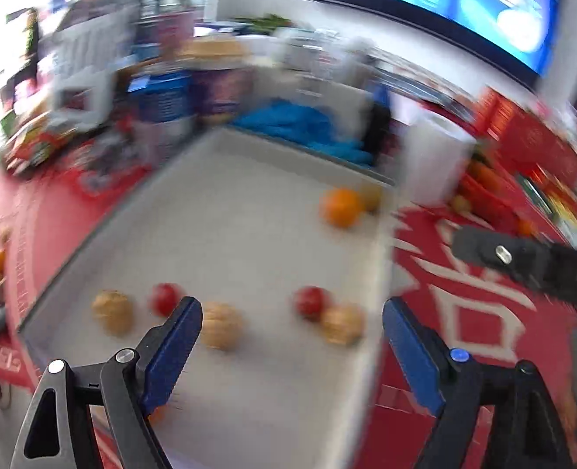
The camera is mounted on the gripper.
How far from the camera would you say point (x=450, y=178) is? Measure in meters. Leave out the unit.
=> 0.275
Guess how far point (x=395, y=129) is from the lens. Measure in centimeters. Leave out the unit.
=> 29.1
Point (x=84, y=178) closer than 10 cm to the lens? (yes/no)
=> no
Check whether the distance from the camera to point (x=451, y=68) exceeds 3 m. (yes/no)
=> no
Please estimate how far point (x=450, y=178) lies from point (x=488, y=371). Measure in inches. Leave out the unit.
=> 10.9
